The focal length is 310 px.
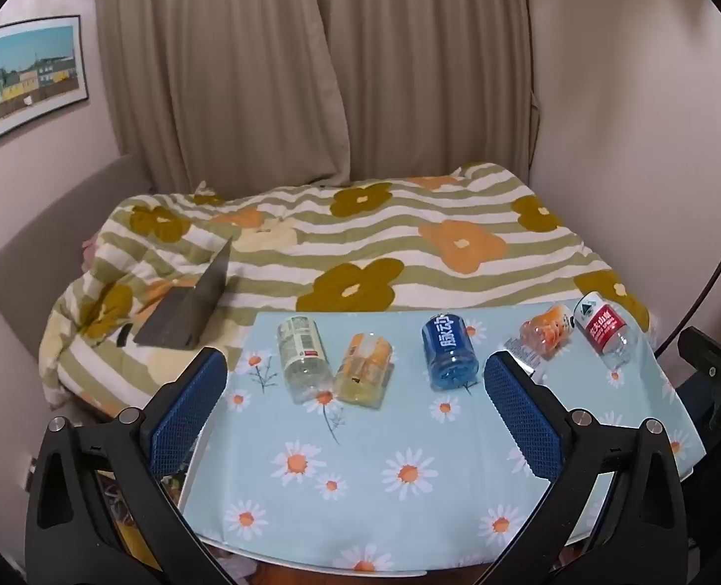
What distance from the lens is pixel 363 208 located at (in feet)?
3.817

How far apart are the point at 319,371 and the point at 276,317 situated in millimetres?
171

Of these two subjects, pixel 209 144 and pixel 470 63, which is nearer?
pixel 470 63

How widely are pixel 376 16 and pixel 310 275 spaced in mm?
1175

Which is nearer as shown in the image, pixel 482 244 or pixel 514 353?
pixel 514 353

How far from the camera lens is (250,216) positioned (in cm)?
114.5

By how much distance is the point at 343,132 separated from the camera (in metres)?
1.196

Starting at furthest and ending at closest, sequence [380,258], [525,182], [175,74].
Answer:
[525,182] → [175,74] → [380,258]

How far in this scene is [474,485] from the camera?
0.285m

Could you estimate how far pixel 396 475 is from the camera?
0.310 metres

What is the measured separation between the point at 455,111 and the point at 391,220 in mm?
807

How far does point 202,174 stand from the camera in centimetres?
142.9

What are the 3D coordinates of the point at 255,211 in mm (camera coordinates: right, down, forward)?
(-436, -328, 1178)

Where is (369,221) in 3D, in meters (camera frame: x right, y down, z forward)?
(0.031, -0.254, 1.076)

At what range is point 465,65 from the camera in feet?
3.616

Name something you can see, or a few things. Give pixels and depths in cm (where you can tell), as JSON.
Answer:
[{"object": "open laptop", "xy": [186, 307]}, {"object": "table", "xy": [360, 506], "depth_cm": 28.3}, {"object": "striped flower quilt", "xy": [360, 238], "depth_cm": 101.6}, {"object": "green-label cup", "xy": [303, 357], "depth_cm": 38.0}]

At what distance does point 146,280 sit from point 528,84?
1834mm

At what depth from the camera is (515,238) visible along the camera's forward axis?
934 mm
